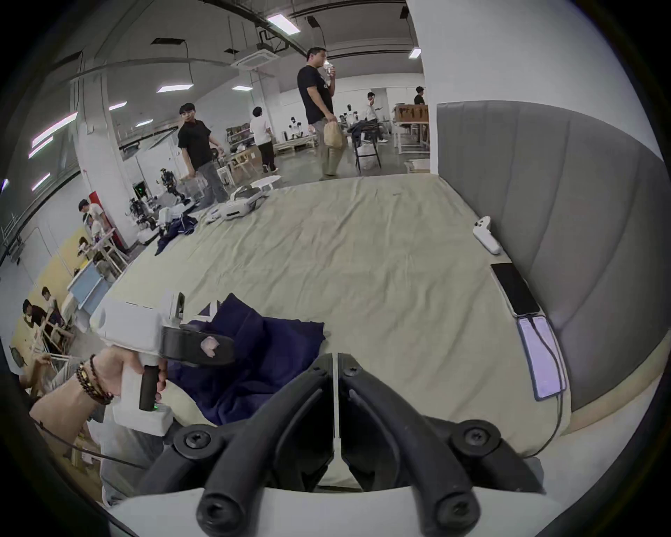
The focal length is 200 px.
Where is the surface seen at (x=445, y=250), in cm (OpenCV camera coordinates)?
(27.2, -4.5, 44.2)

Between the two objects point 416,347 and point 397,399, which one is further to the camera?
point 416,347

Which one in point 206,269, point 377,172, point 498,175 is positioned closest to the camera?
point 498,175

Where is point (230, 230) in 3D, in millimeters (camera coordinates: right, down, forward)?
(-448, -163, 767)

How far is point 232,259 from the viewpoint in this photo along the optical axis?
0.583 metres

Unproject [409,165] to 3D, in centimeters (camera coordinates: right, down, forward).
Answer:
(114.7, -161.0, 270.3)

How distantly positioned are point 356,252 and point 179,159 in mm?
5879

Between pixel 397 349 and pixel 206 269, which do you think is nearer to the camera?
pixel 397 349

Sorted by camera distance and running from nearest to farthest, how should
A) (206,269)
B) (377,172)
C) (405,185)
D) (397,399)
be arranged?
1. (397,399)
2. (206,269)
3. (405,185)
4. (377,172)

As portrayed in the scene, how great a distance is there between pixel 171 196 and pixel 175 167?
1.332m

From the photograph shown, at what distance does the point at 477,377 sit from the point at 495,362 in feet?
0.146

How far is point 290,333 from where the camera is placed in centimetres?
30.9

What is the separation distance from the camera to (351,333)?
33.2cm

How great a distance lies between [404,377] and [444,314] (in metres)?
0.137

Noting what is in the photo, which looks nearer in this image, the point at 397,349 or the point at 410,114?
the point at 397,349

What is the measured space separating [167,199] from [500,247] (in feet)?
16.489

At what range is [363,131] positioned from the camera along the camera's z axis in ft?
8.027

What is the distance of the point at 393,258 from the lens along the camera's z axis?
457 millimetres

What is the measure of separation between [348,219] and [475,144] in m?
0.502

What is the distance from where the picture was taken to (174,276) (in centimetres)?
59.3

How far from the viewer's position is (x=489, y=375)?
0.711ft

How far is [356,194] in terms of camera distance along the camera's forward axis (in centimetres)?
79.7

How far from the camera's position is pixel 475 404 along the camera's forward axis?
0.193 m
